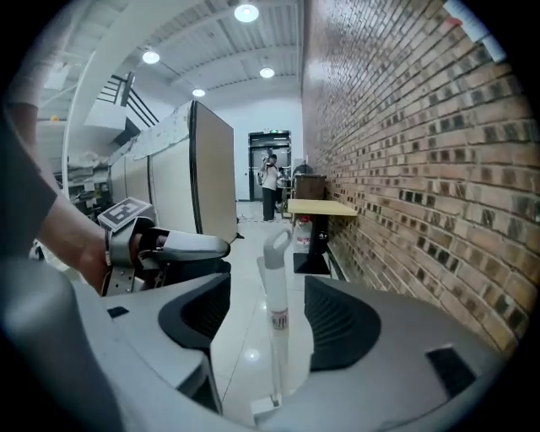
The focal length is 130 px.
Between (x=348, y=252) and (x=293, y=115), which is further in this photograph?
(x=293, y=115)

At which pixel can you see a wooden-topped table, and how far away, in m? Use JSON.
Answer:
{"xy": [320, 208], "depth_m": 1.084}

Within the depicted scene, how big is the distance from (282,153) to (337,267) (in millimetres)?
5259

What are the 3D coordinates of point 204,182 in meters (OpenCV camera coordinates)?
(-0.660, -0.335, 1.266)

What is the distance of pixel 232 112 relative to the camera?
492.9 centimetres

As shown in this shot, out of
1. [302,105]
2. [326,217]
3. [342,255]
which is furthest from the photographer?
[302,105]

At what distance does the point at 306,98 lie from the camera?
10.244 feet

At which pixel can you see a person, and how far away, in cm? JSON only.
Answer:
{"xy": [270, 181], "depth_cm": 302.1}

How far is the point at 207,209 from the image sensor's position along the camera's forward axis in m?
1.34

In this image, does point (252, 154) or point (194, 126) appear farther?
point (252, 154)

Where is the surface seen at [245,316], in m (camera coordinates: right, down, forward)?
(-0.156, 0.765, 0.785)

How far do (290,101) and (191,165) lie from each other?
19.532 feet

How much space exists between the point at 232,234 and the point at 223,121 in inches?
65.58

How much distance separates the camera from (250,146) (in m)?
5.41

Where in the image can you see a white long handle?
(277, 286)

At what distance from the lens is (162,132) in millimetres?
1097

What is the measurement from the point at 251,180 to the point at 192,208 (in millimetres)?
4759

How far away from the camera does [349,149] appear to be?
3.400 feet

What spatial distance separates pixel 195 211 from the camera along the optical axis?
1194 mm

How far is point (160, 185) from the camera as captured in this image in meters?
1.30
